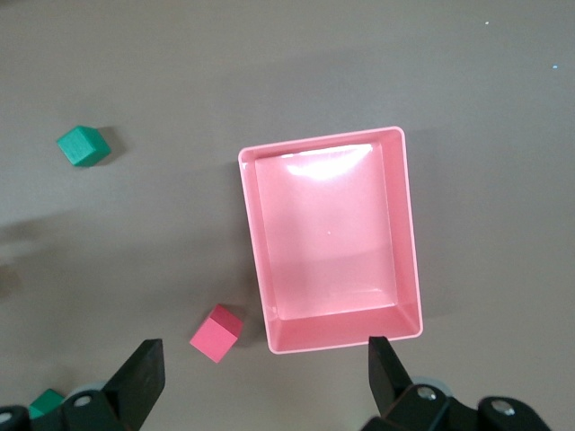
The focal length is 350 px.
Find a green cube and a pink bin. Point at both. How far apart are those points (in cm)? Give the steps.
Green cube: pixel (84, 147), depth: about 55.1 cm
Pink bin: pixel (328, 206), depth: about 60.3 cm
Gap across the image: about 40.5 cm
Depth gap = 60.3 - 55.1 = 5.2 cm
Distance = sqrt(gap across the image^2 + depth gap^2) = sqrt(40.5^2 + 5.2^2) = 40.8 cm
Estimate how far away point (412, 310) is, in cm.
55.0
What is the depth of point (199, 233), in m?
0.618
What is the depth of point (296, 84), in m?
0.576
